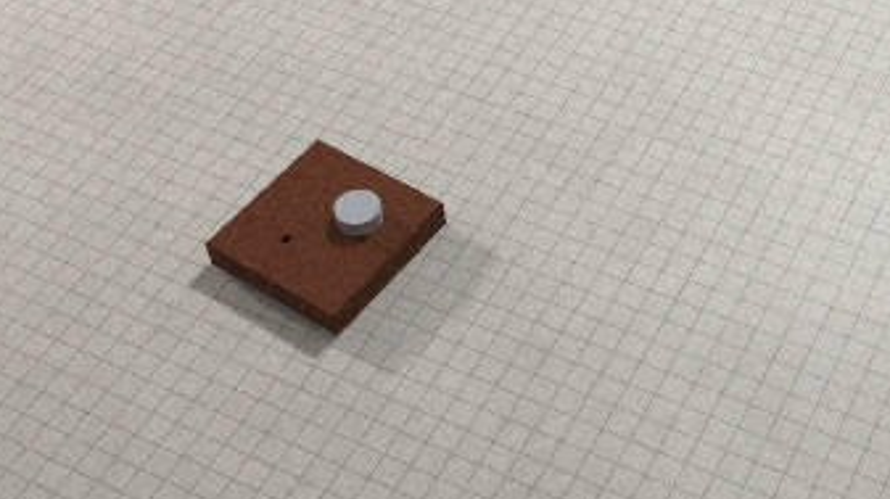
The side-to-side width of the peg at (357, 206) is 0.7 in.
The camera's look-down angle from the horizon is 49°.
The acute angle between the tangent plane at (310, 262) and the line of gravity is 90°.
